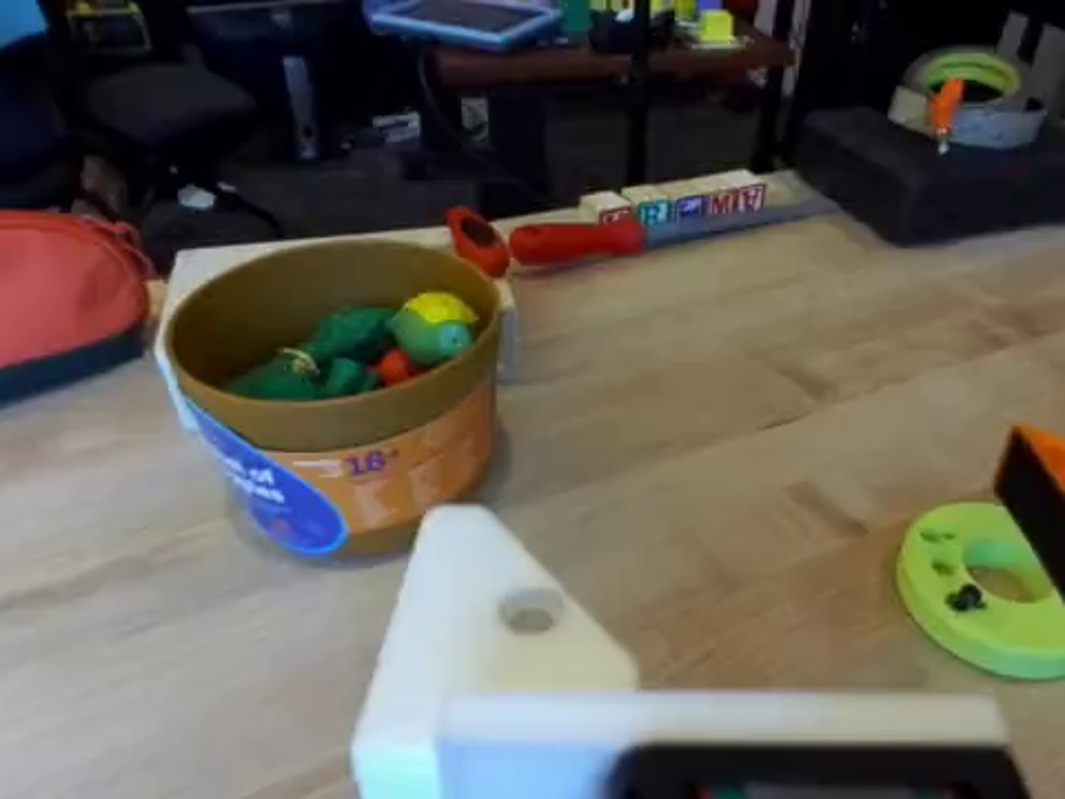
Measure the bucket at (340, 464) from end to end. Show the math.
True size: about 12.0 cm
Edge pixels: (189, 399), (493, 399)
Apparent size = 493 - 189 = 304 px
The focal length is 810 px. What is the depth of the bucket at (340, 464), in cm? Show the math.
Depth = focal length * true size / apparent size = 810 * 12.0 / 304 = 32.0 cm
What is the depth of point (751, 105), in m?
3.796
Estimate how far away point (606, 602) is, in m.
0.359
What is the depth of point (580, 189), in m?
2.923
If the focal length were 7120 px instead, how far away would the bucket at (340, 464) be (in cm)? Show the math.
Depth = focal length * true size / apparent size = 7120 * 12.0 / 304 = 281.1 cm
